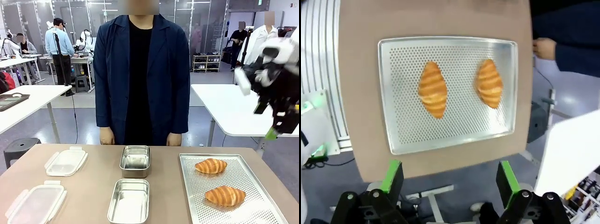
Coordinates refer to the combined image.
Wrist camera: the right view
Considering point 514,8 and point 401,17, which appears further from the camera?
point 514,8

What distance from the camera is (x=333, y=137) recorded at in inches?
19.77

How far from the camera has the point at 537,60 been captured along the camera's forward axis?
63.52 inches

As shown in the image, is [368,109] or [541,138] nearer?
[368,109]

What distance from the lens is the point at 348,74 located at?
367mm

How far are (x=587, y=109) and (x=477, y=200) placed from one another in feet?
7.622

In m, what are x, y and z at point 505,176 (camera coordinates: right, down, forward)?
(0.038, 0.043, 0.108)

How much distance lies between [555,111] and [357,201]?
211.7cm

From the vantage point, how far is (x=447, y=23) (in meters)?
0.409

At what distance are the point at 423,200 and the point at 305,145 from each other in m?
1.557

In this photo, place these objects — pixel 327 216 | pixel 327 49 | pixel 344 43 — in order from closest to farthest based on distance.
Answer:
pixel 344 43 < pixel 327 49 < pixel 327 216

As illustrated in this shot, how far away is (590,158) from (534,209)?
1364 millimetres

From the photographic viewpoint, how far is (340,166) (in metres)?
1.302

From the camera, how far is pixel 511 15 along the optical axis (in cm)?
45.4

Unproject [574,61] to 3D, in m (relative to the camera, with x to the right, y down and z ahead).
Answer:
(0.441, -0.193, 0.470)

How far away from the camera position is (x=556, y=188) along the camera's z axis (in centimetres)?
84.5

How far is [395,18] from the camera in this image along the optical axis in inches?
14.34
